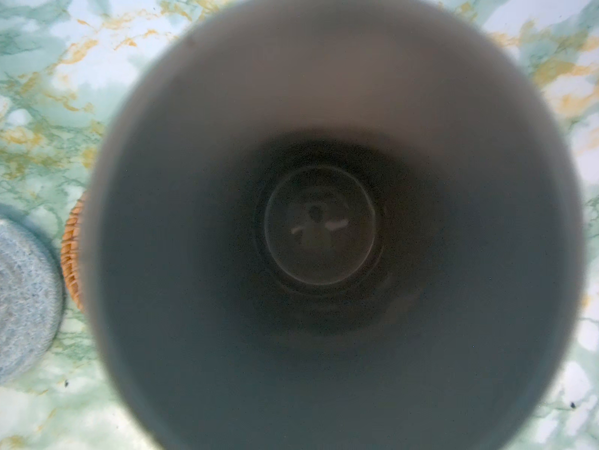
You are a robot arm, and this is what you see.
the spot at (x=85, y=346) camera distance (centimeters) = 18
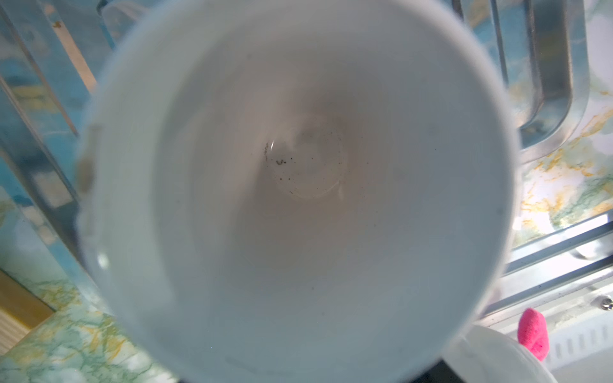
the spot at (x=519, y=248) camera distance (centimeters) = 17
